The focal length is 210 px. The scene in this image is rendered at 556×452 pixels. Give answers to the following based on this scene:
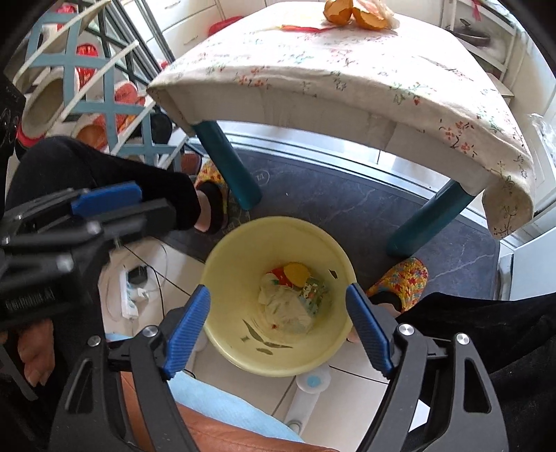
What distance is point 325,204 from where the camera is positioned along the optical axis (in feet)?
1.859

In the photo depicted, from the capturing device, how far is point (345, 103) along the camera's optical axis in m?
0.154

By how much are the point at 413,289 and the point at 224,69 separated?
1.703 feet

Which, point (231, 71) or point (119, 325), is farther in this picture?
point (119, 325)

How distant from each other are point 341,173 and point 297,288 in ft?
1.143

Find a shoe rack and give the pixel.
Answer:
(70, 87)

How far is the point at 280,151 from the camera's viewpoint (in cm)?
65.2

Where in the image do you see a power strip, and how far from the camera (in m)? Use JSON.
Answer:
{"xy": [125, 295], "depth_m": 0.530}

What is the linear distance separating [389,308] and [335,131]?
0.311 m

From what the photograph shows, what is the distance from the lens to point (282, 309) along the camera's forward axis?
17.89 inches

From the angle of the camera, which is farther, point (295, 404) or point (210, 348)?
point (210, 348)

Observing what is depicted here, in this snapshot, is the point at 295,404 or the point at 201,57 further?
the point at 295,404

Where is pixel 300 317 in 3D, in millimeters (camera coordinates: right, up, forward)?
(49, -181, 434)

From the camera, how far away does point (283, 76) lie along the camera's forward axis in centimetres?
16.1

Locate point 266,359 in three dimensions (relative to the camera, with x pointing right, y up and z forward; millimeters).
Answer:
(-17, -186, 277)

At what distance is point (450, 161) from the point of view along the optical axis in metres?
0.167

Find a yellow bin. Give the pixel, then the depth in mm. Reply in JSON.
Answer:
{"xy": [243, 250], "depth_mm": 350}

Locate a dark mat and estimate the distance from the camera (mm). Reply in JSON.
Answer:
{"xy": [347, 201], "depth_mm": 557}

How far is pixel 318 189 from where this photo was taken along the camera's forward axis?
58.5 cm

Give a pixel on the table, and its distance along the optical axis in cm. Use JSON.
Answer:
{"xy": [347, 80], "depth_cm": 14.3}

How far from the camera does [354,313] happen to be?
0.100 m

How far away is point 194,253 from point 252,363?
421 millimetres

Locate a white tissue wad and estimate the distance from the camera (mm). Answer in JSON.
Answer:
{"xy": [281, 306], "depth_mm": 460}
